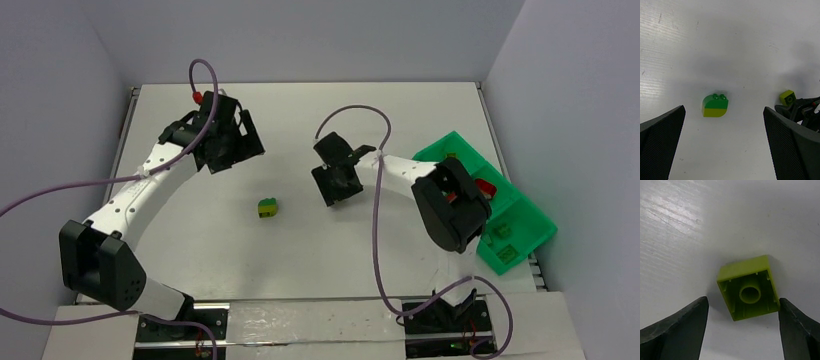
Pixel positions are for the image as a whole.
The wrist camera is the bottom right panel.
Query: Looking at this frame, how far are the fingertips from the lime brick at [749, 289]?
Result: 1.8 cm.
